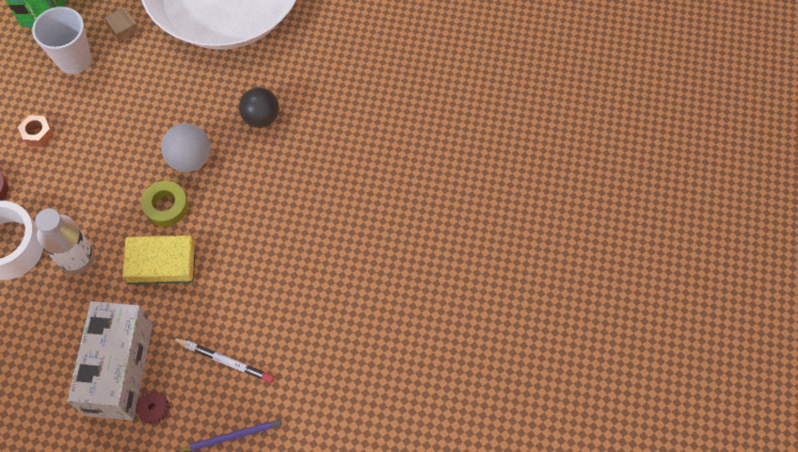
In terms of distance from the camera, does the cup at column 60, row 33 exceed the gear at column 149, row 403?
Answer: Yes.
Report the depth value at the bottle at column 64, row 242. Answer in a sentence.
Answer: The bottle at column 64, row 242 lies at roughly 4.1 feet from the camera.
Quick one: depth of the spot at pixel column 103, row 396? Answer in a sentence.
Answer: From the lens, the spot at pixel column 103, row 396 is about 3.9 feet away.
Is the spot at pixel column 52, row 55 nearer than 7 feet to the camera or not?
Answer: Yes.
